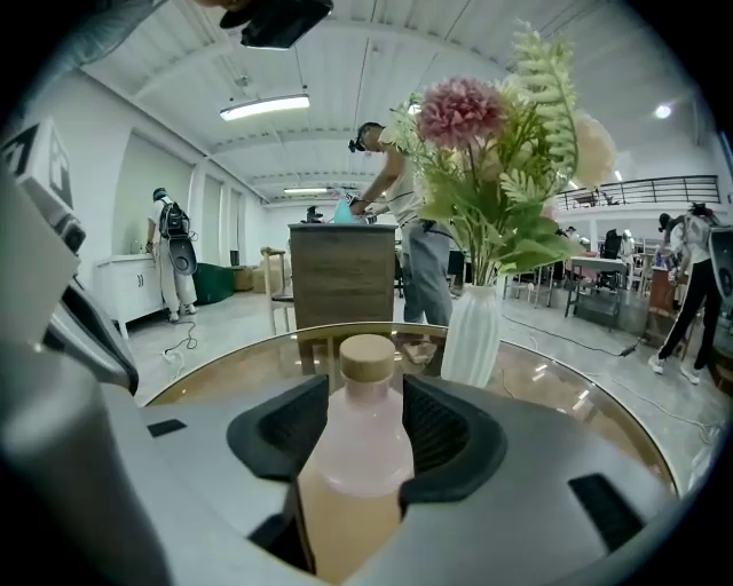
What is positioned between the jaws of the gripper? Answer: A pale pink bottle with a wooden stopper
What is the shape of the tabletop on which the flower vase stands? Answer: The tabletop is round.
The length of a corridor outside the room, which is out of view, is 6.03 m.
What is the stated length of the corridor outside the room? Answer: 6.03 m
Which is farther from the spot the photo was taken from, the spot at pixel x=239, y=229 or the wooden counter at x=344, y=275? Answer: When the spot at pixel x=239, y=229 and the wooden counter at x=344, y=275 are compared by camera distance, the farther is the spot at pixel x=239, y=229.
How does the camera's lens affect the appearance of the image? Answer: The wide-angle lens curves straight lines and leaves dark, rounded corners around the image.
